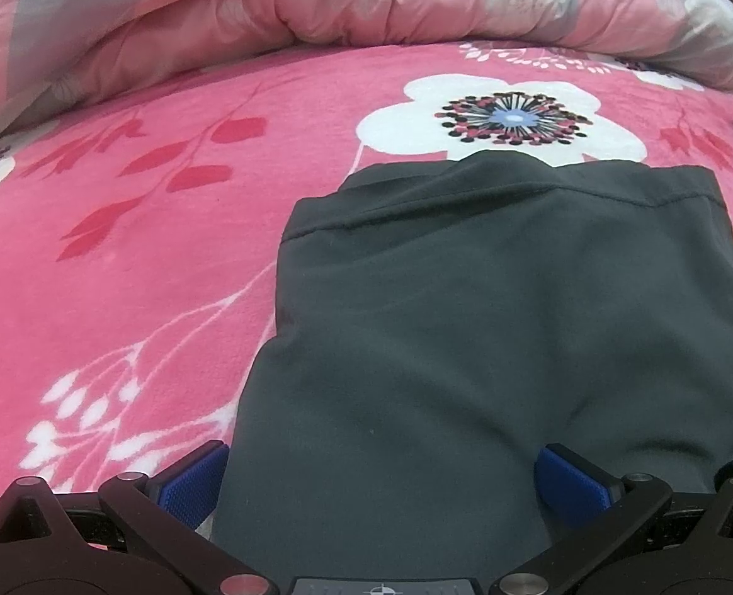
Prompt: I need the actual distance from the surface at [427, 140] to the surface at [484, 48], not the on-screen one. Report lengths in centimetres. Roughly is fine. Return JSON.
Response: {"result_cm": 30}

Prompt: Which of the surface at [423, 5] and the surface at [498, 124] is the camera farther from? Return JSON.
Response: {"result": "surface at [423, 5]"}

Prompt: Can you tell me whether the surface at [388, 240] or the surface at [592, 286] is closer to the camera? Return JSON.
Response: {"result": "surface at [592, 286]"}

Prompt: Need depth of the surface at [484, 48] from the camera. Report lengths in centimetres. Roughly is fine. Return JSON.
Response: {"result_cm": 53}

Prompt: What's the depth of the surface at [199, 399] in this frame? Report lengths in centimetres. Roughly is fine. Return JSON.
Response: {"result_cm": 16}

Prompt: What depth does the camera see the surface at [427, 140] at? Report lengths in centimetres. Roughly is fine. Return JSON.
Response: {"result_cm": 34}

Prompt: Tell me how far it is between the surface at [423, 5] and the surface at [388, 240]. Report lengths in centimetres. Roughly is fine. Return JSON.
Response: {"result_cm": 46}

